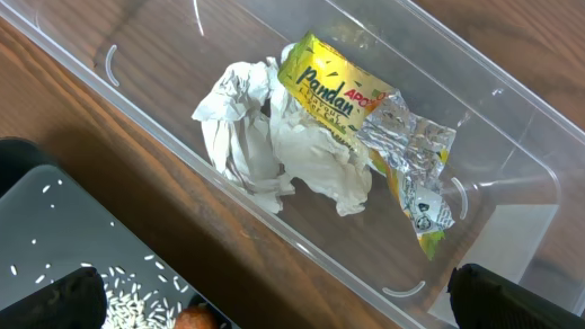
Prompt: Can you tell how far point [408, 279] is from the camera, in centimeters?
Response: about 26.5 cm

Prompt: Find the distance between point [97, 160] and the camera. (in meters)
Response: about 0.246 m

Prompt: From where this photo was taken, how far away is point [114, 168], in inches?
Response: about 9.7 in

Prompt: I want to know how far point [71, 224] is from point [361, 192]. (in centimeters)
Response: about 19.2 cm

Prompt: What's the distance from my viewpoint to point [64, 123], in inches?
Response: about 9.7 in

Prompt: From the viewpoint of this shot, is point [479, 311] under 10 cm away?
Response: yes

